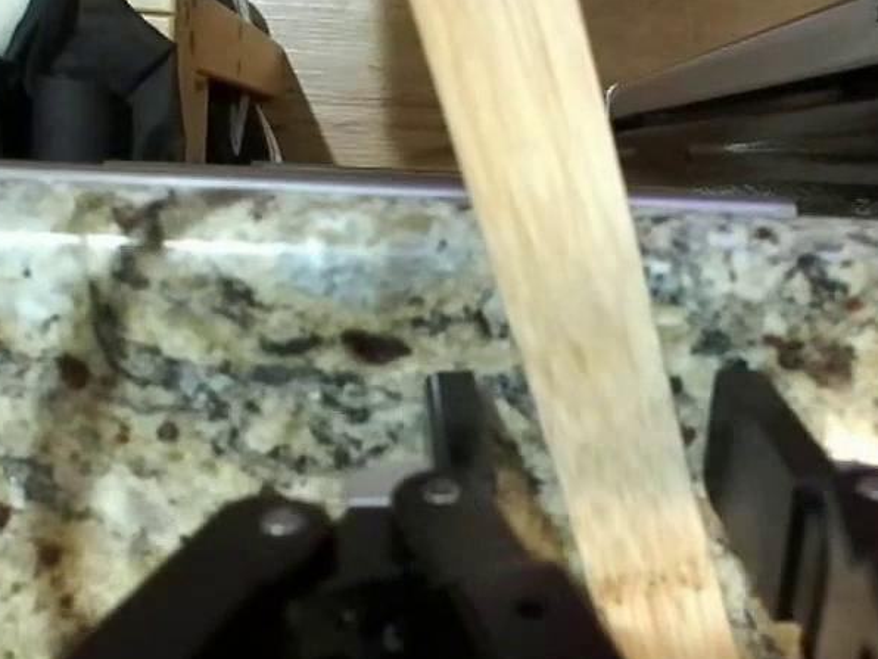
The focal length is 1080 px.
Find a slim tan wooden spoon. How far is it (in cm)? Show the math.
Position in the image: (556, 205)
Opposite edges: (488, 258), (633, 219)
Apparent size = √((633 - 488)² + (258 - 219)²) = 150 px
Real size ≈ 2.1 cm
Distance = focal length × real size / apparent size = 1080 × 2.1 / 150 = 15.1 cm
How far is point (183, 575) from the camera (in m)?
0.110
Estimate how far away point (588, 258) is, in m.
0.155
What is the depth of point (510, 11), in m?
0.149
